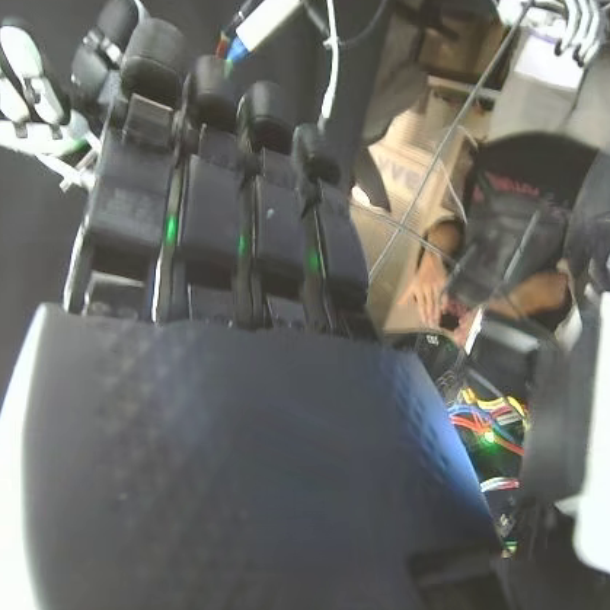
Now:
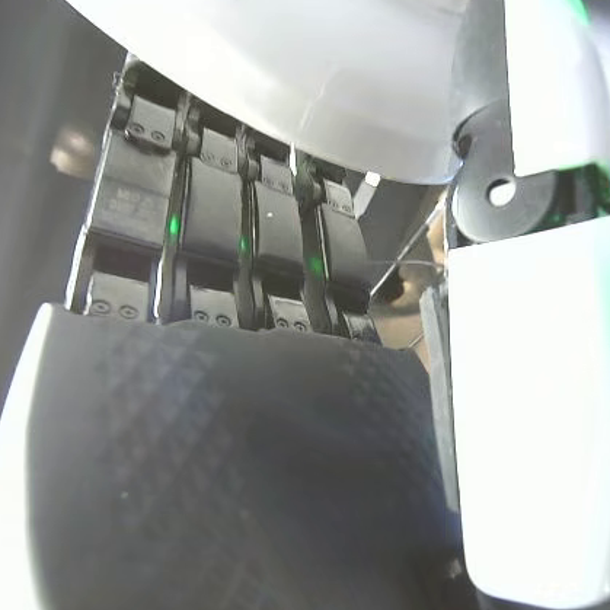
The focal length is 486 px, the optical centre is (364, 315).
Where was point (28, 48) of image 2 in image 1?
out of view
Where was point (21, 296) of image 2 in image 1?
out of view
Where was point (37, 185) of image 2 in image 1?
out of view
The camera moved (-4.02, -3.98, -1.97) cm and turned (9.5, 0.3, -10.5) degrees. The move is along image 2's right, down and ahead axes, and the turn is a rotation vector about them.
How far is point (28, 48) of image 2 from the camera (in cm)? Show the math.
In image 1: out of view, so can't triangulate
Estimated depth ≈ 63.6 cm
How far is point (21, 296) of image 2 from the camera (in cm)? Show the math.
In image 1: out of view, so can't triangulate
Estimated depth ≈ 76.1 cm
